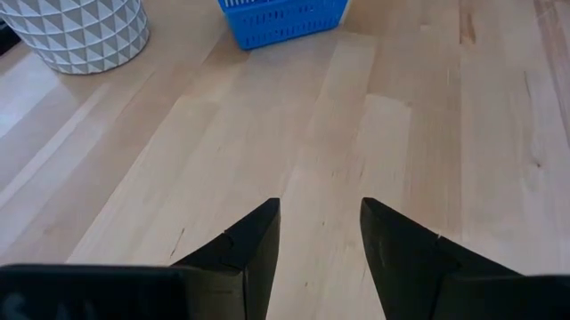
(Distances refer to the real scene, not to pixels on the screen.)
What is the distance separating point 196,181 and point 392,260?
20.1 centimetres

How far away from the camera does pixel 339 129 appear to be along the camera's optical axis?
279 millimetres

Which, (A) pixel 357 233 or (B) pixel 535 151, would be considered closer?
(A) pixel 357 233

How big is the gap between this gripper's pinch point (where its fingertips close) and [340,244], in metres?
0.12

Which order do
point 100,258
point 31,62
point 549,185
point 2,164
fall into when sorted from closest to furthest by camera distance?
point 100,258
point 549,185
point 2,164
point 31,62

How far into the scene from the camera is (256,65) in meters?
0.33

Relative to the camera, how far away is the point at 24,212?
0.24 meters

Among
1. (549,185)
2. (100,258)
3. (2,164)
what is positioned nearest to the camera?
(100,258)

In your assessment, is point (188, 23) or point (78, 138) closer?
point (78, 138)

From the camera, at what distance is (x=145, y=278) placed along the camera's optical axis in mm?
34

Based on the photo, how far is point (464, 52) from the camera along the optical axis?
33.9cm

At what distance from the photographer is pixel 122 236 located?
22.4 centimetres

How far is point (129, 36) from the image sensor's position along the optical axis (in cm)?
32.3

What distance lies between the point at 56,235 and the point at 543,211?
1.276ft

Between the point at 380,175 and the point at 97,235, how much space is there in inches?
9.30

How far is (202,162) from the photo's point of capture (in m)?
0.26

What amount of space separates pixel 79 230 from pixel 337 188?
0.21 m

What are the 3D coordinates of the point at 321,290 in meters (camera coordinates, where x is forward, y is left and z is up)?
(0.201, -0.024, -0.089)

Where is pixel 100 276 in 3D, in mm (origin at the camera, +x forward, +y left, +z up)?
(34, 22, -13)

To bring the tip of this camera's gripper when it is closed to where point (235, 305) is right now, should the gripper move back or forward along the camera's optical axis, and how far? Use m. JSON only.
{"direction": "back", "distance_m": 0.051}

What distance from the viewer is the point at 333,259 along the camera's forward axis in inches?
8.36

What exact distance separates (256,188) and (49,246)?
0.544 feet

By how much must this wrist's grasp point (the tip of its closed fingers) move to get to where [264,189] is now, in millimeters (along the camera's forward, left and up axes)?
(135, 30, -4)

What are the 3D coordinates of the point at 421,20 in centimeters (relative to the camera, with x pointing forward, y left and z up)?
(37.6, -17.7, 18.8)

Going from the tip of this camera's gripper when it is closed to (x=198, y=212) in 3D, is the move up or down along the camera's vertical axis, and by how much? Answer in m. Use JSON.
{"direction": "down", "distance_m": 0.022}

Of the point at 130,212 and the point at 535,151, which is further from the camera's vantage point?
the point at 535,151

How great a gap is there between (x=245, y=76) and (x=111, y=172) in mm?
167
